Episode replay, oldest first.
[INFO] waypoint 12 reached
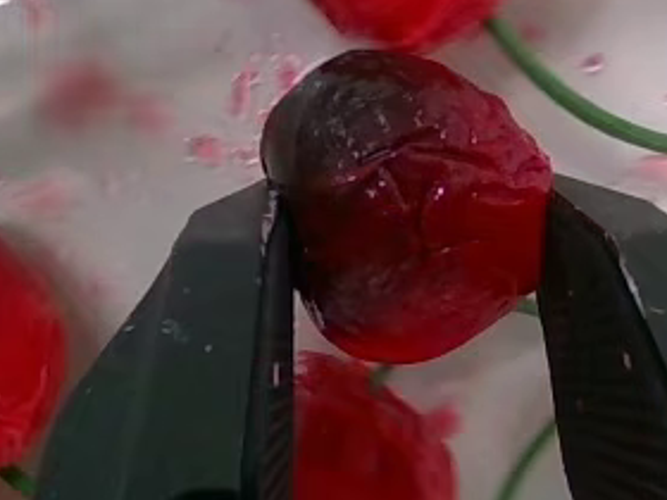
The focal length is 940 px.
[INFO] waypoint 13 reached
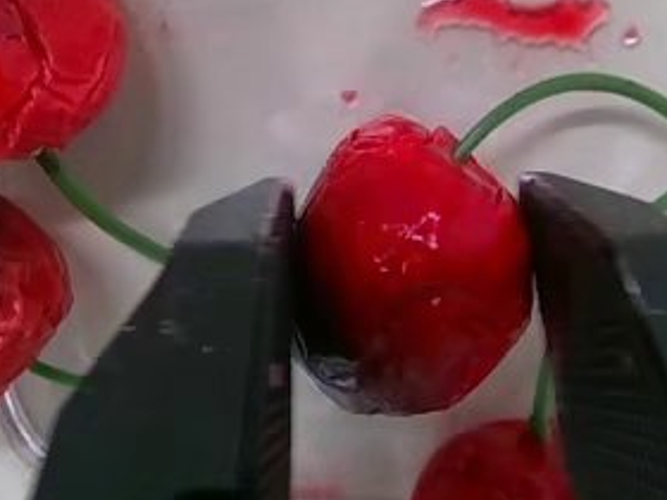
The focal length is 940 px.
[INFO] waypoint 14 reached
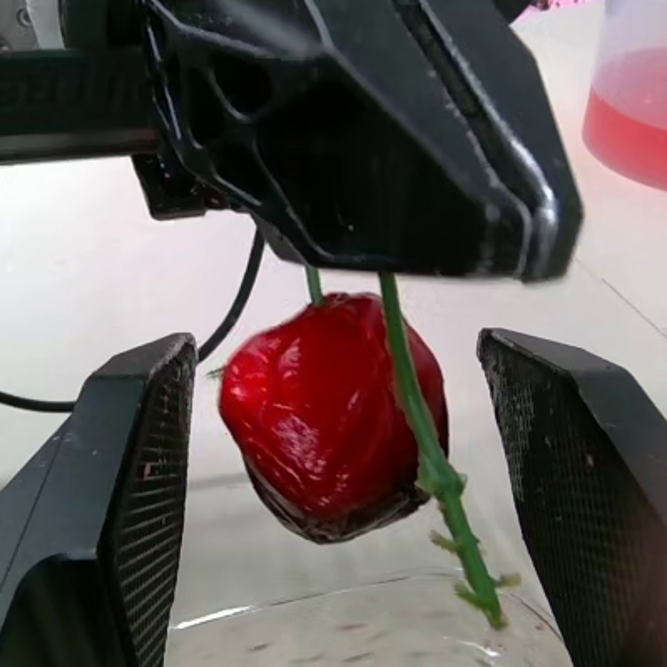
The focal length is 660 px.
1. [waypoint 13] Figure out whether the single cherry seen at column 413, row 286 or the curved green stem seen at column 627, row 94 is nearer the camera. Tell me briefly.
The single cherry sits closer.
